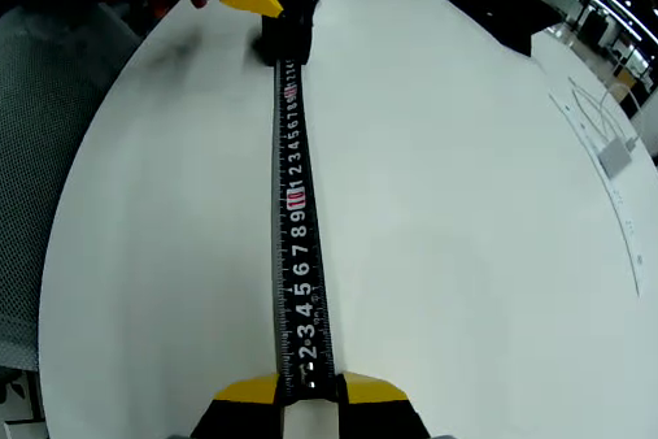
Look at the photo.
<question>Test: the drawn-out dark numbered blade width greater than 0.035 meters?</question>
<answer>Nope.</answer>
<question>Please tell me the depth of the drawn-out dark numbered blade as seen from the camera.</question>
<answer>0.122 meters.</answer>
